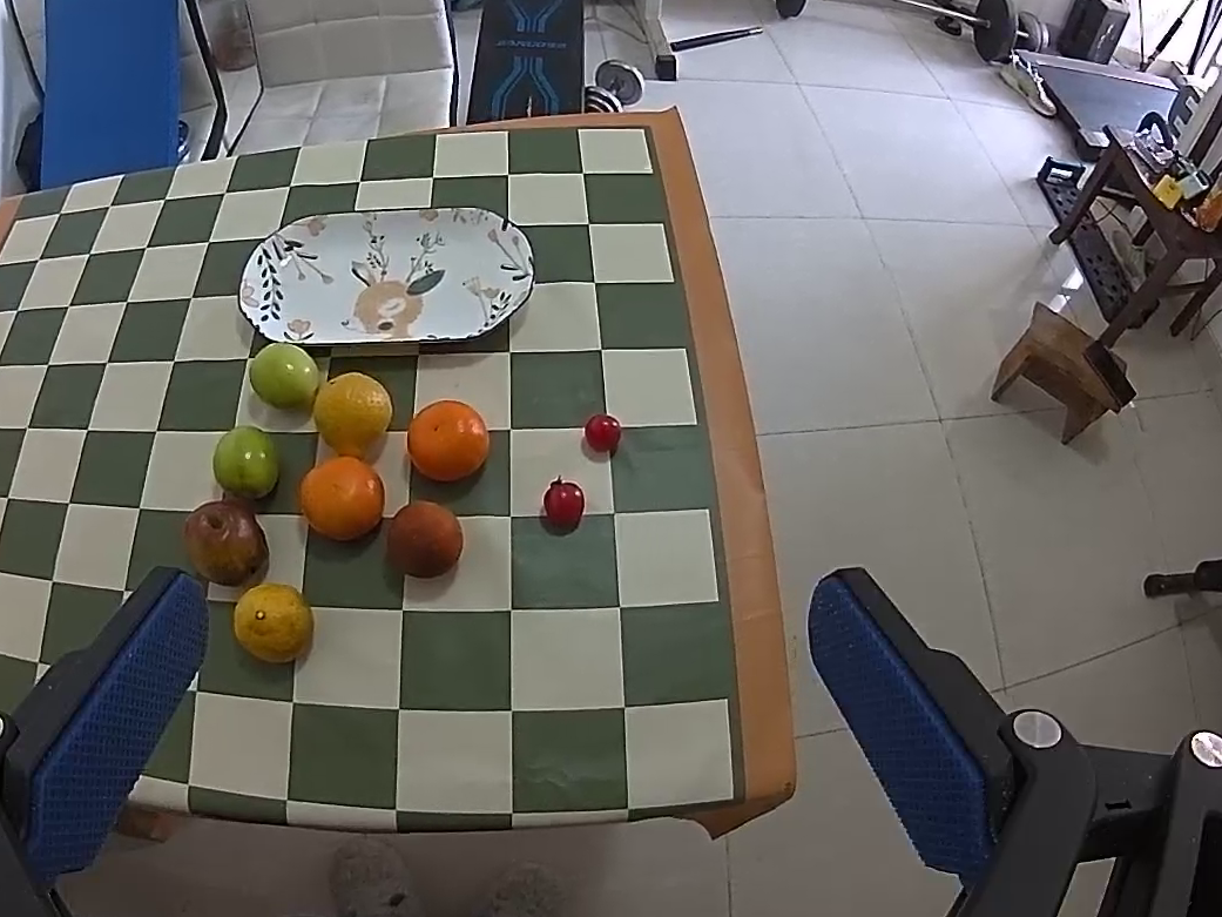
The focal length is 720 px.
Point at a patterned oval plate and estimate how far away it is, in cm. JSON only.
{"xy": [372, 275], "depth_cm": 66.8}
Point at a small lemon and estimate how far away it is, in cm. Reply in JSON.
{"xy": [268, 620], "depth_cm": 45.4}
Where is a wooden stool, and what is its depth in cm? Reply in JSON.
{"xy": [1057, 355], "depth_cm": 120.6}
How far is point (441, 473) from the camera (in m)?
0.542
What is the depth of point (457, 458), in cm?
53.7
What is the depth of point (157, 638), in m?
0.094
